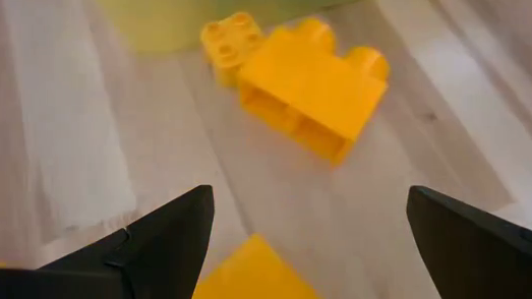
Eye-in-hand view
The gripper-frame move from the fingertips to the yellow block at (254, 293) is 21 mm left, 33 mm down and 5 mm back.
